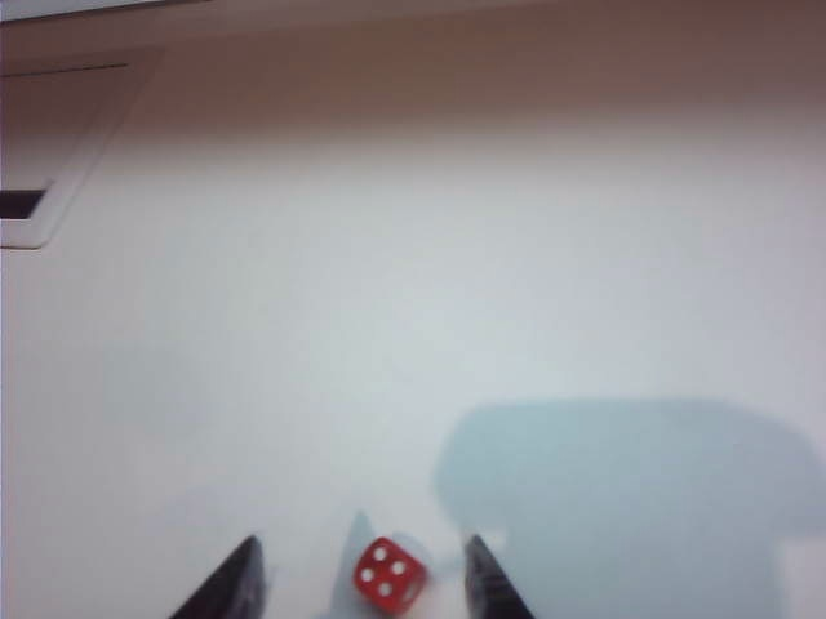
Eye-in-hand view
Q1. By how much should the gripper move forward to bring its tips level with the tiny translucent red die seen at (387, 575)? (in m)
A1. 0.015 m

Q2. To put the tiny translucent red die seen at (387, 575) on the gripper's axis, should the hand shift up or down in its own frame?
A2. down

